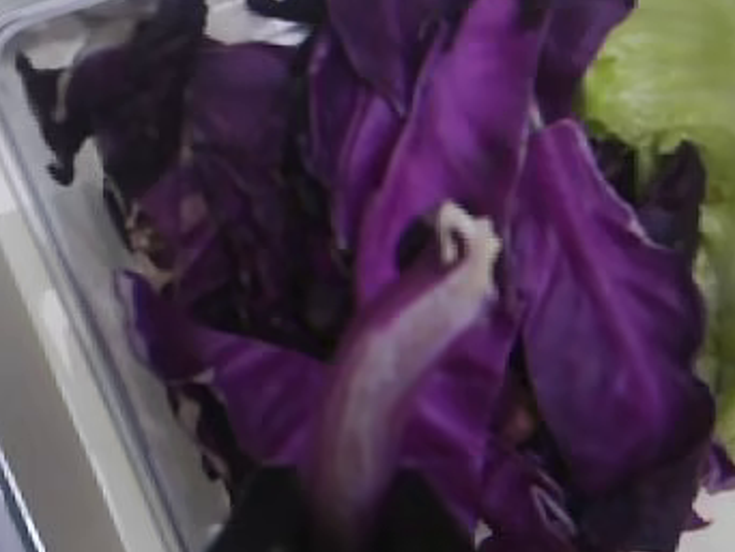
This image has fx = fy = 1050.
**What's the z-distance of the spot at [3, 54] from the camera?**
It's about 14.1 cm away.

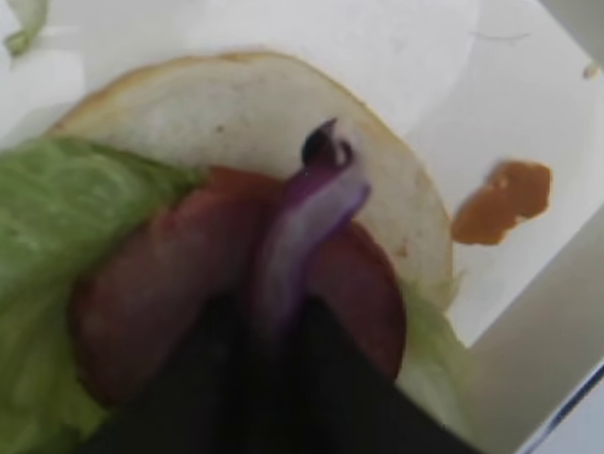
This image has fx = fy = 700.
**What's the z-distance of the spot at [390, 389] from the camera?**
It's about 8.8 cm away.

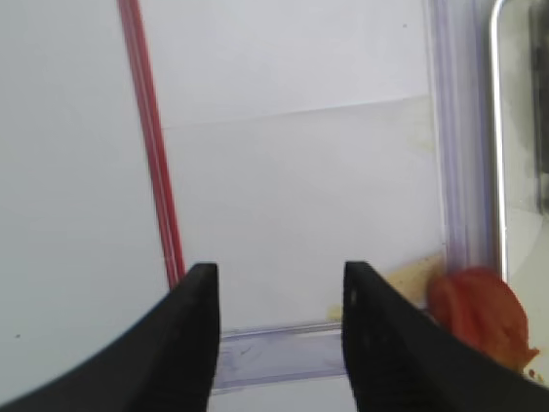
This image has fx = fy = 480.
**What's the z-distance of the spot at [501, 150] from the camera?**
It's about 26.7 cm away.

